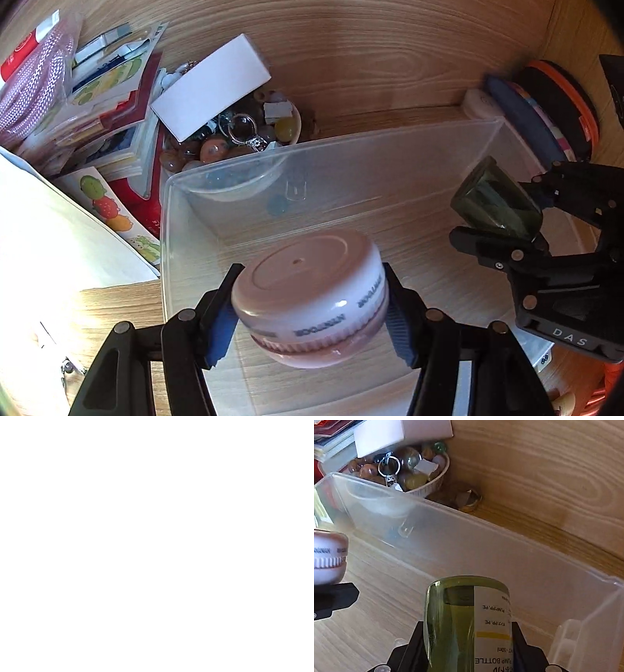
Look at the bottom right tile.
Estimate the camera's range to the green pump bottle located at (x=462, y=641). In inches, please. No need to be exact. Looks like 3 in.
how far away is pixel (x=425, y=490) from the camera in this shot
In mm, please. Around 196 mm.
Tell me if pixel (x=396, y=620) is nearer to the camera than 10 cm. No.
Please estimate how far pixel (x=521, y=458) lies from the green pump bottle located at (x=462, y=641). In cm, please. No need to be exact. About 19 cm, straight-line.
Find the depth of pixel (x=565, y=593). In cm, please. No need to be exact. 14 cm, roughly.
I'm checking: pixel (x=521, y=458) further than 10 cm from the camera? Yes.
